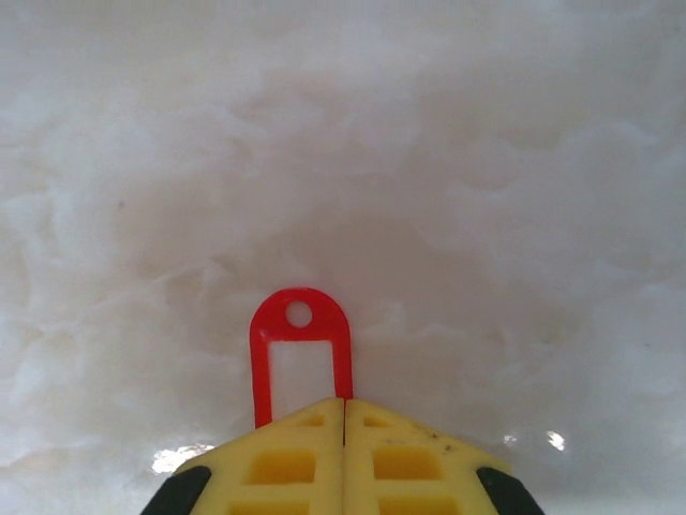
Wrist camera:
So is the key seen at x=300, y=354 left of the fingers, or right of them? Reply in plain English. Relative to my fingers, the key seen at x=300, y=354 is on my left.
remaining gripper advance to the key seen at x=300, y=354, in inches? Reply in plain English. The along-axis distance from the fingertips to the key seen at x=300, y=354 works out to 0.3 in.
